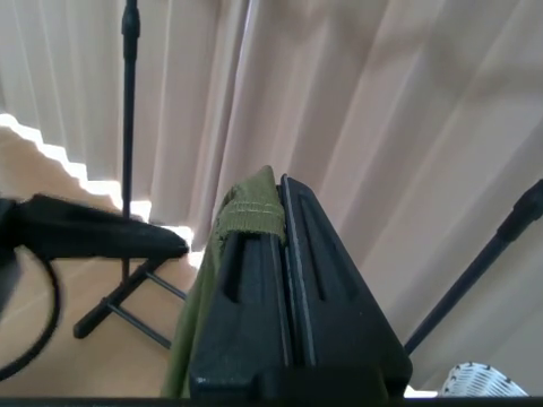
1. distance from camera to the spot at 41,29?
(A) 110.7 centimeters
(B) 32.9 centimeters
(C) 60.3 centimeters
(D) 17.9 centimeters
A
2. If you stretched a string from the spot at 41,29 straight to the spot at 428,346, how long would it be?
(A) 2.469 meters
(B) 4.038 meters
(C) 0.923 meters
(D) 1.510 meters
D
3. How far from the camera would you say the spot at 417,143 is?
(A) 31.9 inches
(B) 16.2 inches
A
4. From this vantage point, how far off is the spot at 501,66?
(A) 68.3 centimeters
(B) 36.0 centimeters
A
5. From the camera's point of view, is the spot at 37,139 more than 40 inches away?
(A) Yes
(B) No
A
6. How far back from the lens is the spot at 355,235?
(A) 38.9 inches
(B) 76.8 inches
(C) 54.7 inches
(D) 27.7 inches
A
